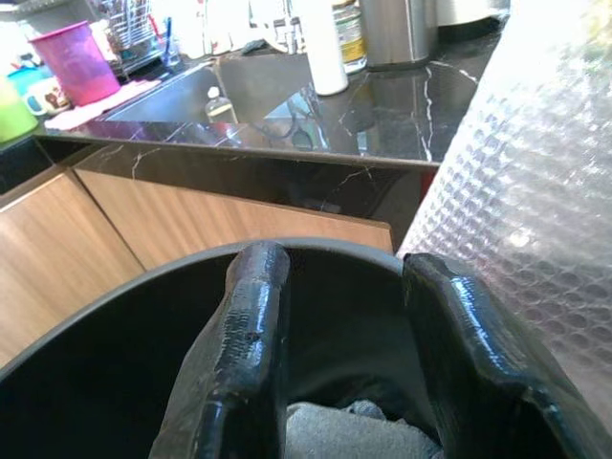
The distance from the camera to the spot at (71, 228) is 95.9cm.
From where the picture was taken, the spot at (448, 339) is about 7.0cm away.
From where the picture was taken, the spot at (467, 358) is about 6.3cm away.
The spot at (325, 444) sits 27.9cm from the camera.
In camera coordinates, the spot at (96, 239) has a depth of 97.3cm.
Measured from the camera, the spot at (72, 109) is 100.1cm away.
The direct distance between the spot at (72, 109) and the spot at (71, 228) works out to 30.9cm.
